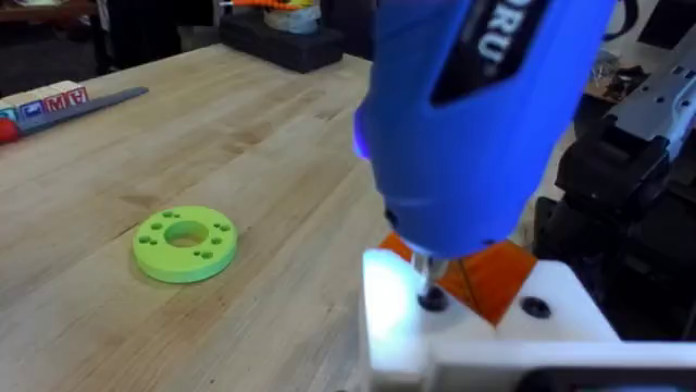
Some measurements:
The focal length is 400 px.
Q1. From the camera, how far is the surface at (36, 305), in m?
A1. Approximately 0.305 m

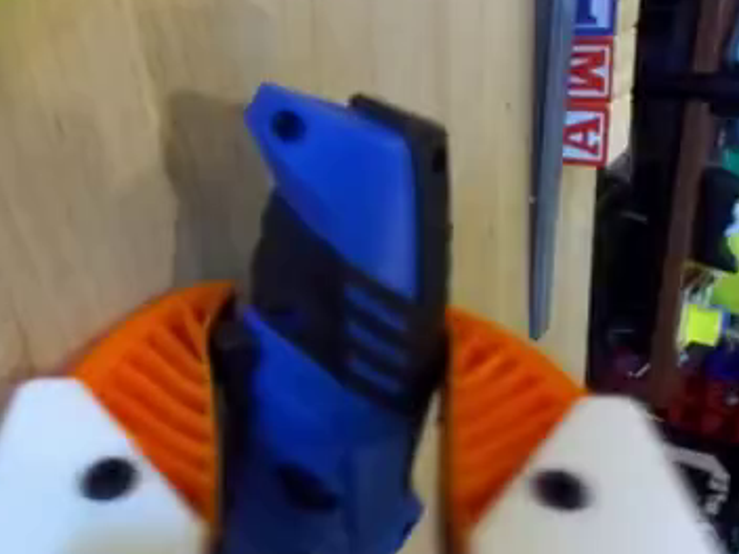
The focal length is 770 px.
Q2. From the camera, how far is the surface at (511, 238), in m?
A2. Approximately 0.367 m

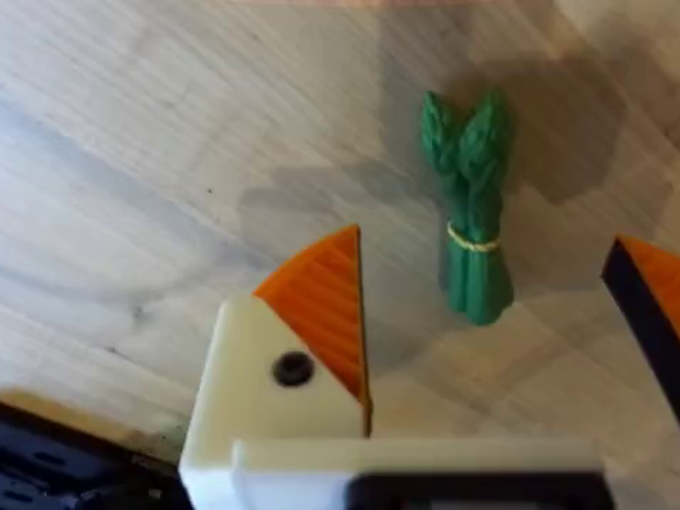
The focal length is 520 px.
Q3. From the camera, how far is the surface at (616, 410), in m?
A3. Approximately 0.272 m

